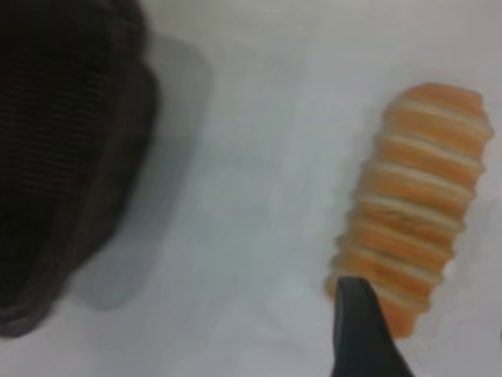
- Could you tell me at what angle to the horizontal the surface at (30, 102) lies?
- About 9 deg
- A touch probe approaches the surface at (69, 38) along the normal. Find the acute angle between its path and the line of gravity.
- About 83 deg
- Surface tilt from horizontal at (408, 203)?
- About 8 deg
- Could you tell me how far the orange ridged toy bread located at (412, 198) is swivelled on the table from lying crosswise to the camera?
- About 68 deg
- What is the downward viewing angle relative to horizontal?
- About 72 deg
